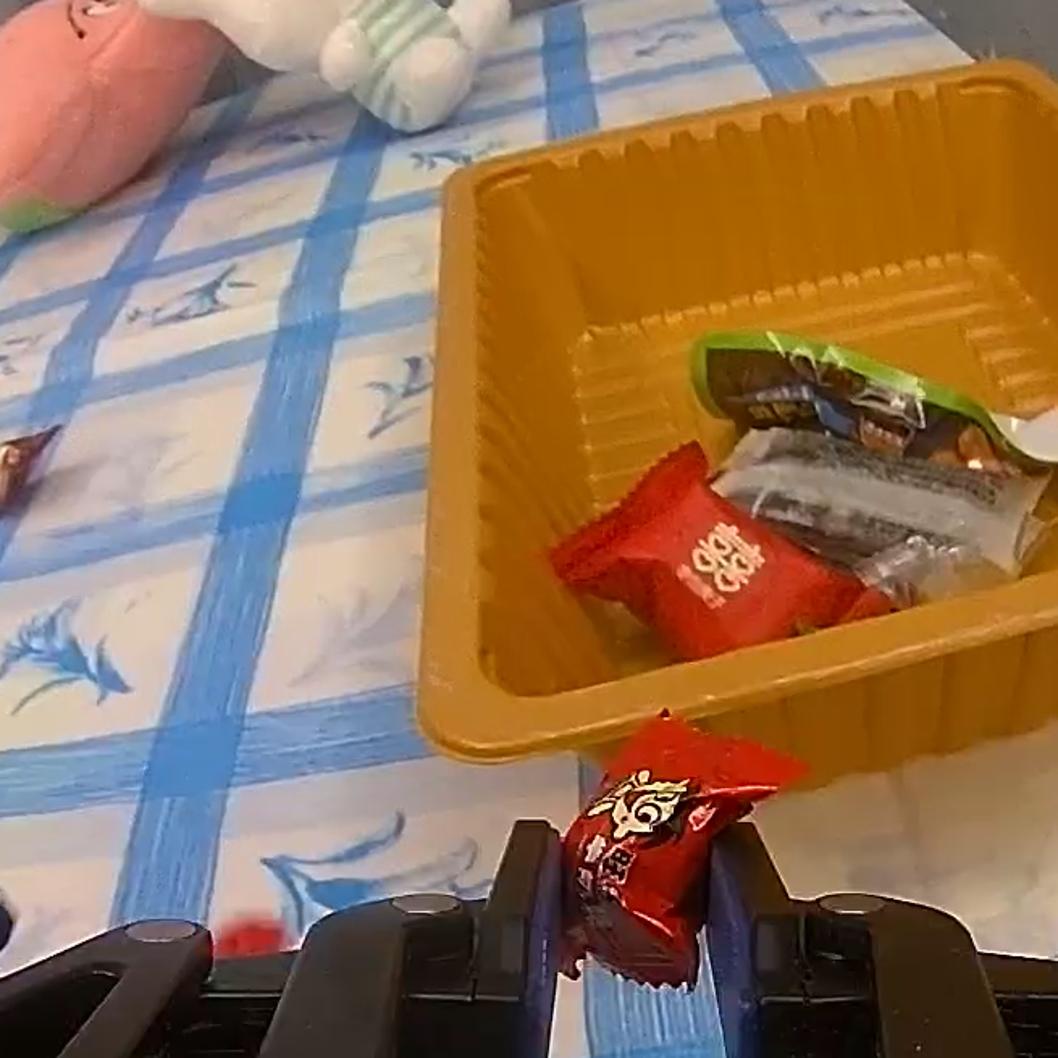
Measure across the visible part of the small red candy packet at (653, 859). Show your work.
Real span ≈ 3.0 cm
Endpoints: (602, 963), (716, 735)
Apparent span = sqrt((716 - 602)^2 + (963 - 735)^2) = 255 px
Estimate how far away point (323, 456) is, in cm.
39.1
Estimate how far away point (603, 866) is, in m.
0.13
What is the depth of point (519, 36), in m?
0.73
